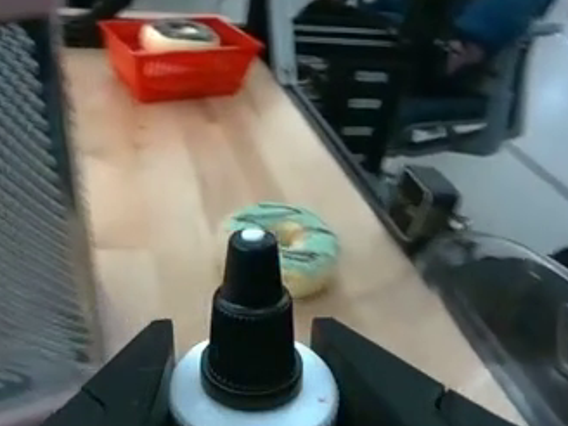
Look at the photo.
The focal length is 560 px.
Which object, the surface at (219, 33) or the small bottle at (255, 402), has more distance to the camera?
surface at (219, 33)

